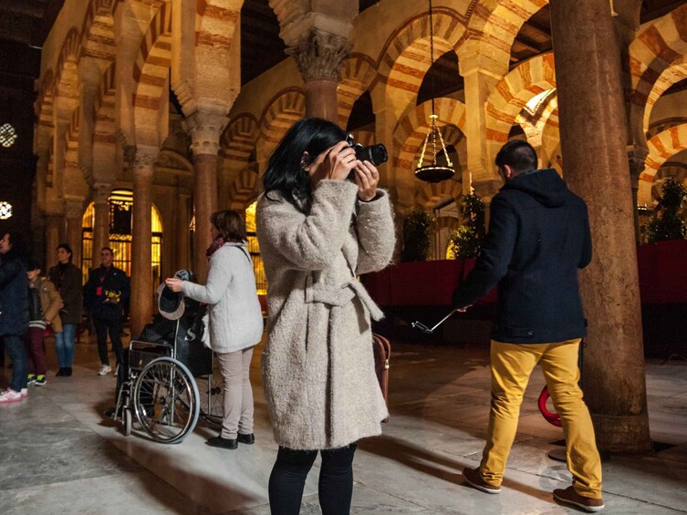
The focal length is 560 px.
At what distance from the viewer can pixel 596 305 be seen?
2784 millimetres

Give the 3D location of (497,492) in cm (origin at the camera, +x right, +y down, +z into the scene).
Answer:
(64, 97, 230)

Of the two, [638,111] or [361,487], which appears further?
[638,111]

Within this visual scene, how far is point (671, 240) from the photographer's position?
6.76 m

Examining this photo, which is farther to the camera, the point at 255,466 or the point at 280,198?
the point at 255,466

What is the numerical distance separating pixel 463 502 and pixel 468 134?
330 inches

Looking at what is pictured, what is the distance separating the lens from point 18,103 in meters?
17.1

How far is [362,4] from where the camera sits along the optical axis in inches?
450

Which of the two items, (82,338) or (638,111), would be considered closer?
(638,111)

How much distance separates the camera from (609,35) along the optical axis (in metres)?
2.94

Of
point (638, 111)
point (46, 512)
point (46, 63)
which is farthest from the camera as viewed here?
point (46, 63)

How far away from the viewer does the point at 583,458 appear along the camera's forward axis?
212cm

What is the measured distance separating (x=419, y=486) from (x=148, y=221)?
26.9 ft

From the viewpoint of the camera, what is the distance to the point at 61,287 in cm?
630

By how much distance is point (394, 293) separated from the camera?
30.7 feet

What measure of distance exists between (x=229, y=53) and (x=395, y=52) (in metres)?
3.96

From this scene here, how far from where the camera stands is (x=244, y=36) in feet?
43.0

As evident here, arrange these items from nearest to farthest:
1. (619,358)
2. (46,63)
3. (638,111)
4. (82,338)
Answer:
(619,358) < (638,111) < (82,338) < (46,63)

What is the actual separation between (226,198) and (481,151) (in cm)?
896

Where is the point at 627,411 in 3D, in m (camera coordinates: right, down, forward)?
(1.42, 0.77, 2.78)

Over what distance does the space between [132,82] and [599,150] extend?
880 centimetres

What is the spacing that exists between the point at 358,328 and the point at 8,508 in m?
1.79

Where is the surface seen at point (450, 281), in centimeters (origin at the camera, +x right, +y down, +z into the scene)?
(164, 36, 855)
